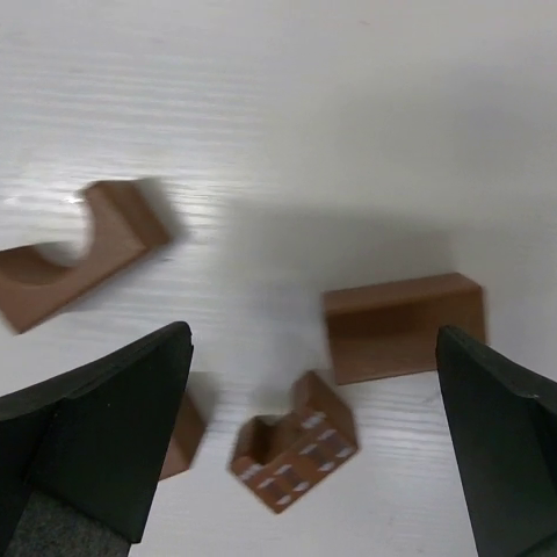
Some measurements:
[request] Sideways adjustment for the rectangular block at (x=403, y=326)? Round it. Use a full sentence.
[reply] The lateral offset of the rectangular block at (x=403, y=326) from the gripper fingertips is 3 centimetres to the right.
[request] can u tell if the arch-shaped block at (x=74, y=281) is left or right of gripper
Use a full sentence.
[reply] To grasp the arch-shaped block at (x=74, y=281), the jaws have to slide left.
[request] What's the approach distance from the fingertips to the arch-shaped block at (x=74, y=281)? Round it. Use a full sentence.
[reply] The along-axis distance from the fingertips to the arch-shaped block at (x=74, y=281) works out to 2 centimetres.
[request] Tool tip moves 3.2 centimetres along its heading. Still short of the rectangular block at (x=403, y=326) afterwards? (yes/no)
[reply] no
